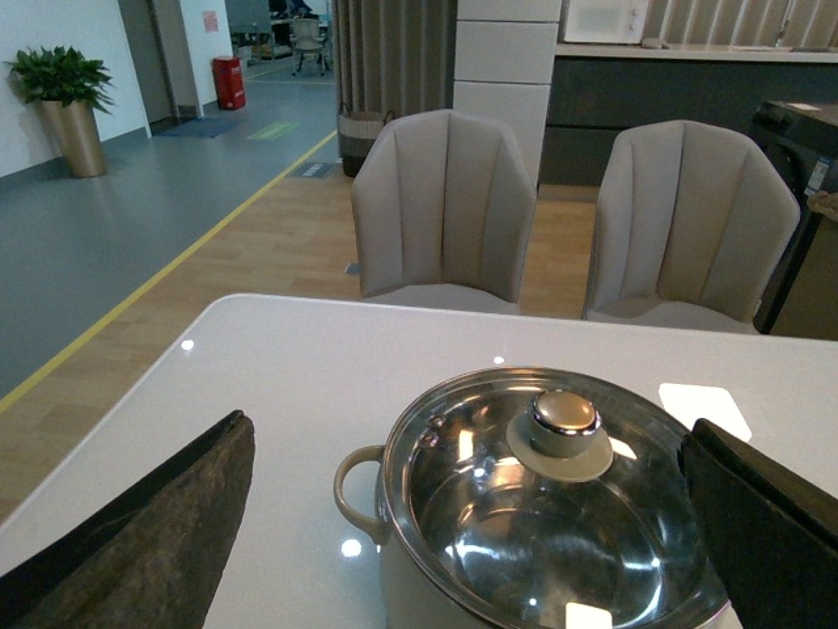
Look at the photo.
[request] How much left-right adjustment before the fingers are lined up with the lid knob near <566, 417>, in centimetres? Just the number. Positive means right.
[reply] 8.2
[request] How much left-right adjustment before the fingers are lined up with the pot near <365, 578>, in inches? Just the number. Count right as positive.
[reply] -2.1
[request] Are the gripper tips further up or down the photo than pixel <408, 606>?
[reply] Up.
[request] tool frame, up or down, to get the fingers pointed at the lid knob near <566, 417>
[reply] down
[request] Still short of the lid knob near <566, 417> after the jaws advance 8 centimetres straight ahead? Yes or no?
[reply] Yes.
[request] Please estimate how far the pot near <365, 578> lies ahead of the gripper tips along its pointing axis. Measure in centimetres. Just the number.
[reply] 20.1
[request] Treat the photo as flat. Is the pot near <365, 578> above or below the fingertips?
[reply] Below.
